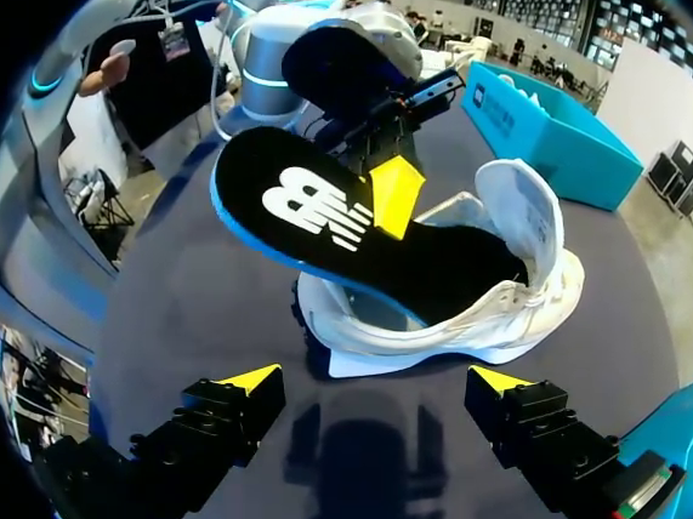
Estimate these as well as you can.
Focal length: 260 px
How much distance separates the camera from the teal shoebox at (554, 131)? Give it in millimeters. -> 236 mm.
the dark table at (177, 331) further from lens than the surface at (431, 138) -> No.
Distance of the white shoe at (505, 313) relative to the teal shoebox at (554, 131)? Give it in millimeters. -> 304 mm.
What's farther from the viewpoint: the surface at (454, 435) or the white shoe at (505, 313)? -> The surface at (454, 435).
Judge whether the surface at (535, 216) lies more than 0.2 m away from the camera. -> No.
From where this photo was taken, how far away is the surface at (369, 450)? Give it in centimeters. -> 17 cm.
